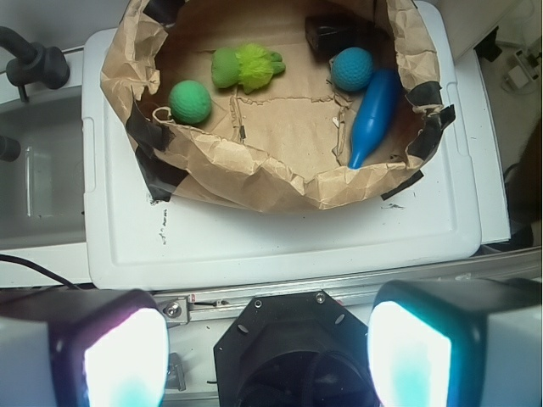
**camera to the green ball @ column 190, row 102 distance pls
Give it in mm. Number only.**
272

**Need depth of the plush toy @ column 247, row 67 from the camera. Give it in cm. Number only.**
26.9

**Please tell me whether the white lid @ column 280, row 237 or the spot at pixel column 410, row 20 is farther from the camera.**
white lid @ column 280, row 237

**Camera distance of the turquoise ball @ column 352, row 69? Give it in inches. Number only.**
10.4

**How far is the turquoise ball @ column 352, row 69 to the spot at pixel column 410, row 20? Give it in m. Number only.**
0.078

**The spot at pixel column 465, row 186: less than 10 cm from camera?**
nope

